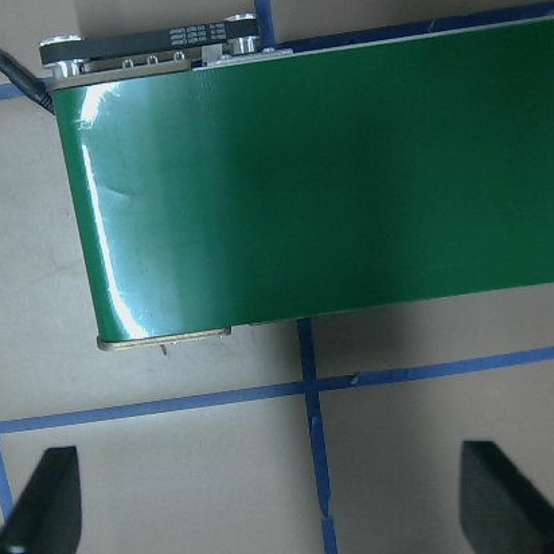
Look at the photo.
Measured sideways from the fingers, the position of the black connector is 6 inches left.
In the wrist view, the vertical jog that puts the tool tip in line with the black connector is 5 inches up.
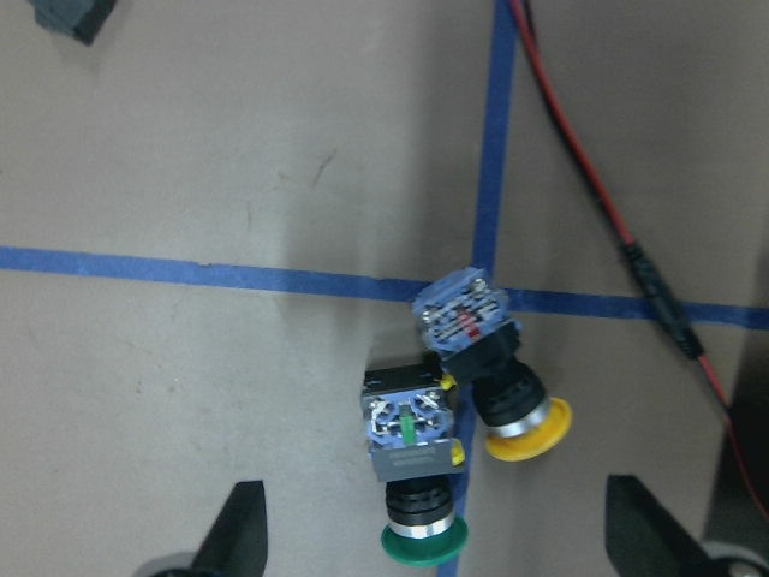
Measured sideways from the fingers, the position of the black connector at 668,311 is 4 inches right.
